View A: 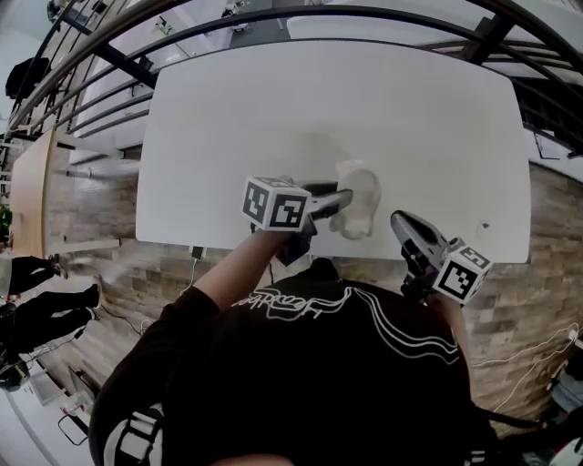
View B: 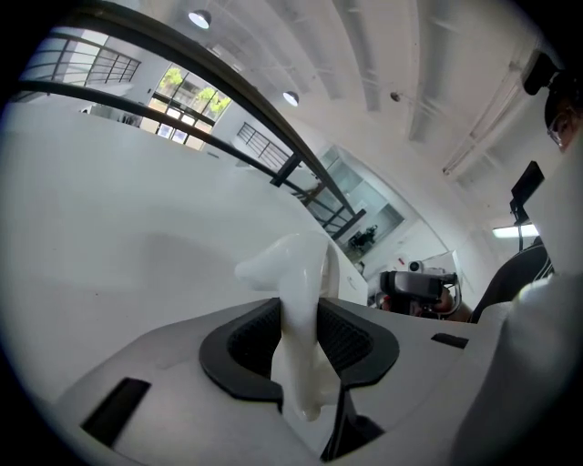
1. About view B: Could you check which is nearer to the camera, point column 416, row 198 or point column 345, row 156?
Point column 416, row 198 is closer to the camera.
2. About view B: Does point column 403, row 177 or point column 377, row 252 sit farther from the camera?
Point column 377, row 252.
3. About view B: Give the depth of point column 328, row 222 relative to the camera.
The camera is 7.8 ft from point column 328, row 222.
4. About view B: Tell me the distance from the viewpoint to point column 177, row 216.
About 0.6 ft from the camera.
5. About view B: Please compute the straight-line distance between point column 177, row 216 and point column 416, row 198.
Looks like 15.1 ft.
